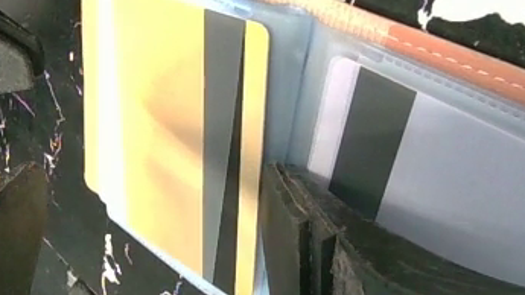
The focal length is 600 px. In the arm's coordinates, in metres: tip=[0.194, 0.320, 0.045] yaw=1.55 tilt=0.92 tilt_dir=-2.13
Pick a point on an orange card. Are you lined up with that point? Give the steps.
Orange card: pixel (162, 131)
Going straight down, the gripper lands at: (204, 148)
Offset right in the picture: about -0.017 m
Offset up in the picture: about -0.002 m
Picture right, in the arm's axes = (cos(yaw), sin(yaw)) = (cos(1.55), sin(1.55)) = (0.021, 1.000)
Picture up, in the arm's axes = (-sin(yaw), cos(yaw)) = (-1.000, 0.021)
Move = offset right * picture right + offset up * picture up = -0.017 * (0.021, 1.000) + (-0.002) * (-1.000, 0.021) = (0.002, -0.017) m
New position = tip + move = (0.194, 0.320) + (0.002, -0.017) = (0.196, 0.303) m
Length of the move = sqrt(0.002^2 + (-0.017)^2) = 0.017 m
Lined up (within 0.02 m)? 0.017 < 0.02, so yes
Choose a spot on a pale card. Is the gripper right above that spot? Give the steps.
Pale card: pixel (474, 183)
Going straight down, the gripper lands at: (204, 148)
Offset right in the picture: about 0.066 m
Offset up in the picture: about 0.019 m, after correcting for the viewing angle (in raw pixels, the point is below the landing spot)
Picture right, in the arm's axes = (cos(yaw), sin(yaw)) = (cos(1.55), sin(1.55)) = (0.021, 1.000)
Picture up, in the arm's axes = (-sin(yaw), cos(yaw)) = (-1.000, 0.021)
Move = offset right * picture right + offset up * picture up = 0.066 * (0.021, 1.000) + 0.019 * (-1.000, 0.021) = (-0.018, 0.066) m
New position = tip + move = (0.194, 0.320) + (-0.018, 0.066) = (0.176, 0.386) m
Length of the move = sqrt((-0.018)^2 + 0.066^2) = 0.068 m
Lined up (within 0.02 m)? 0.068 >= 0.02, so no
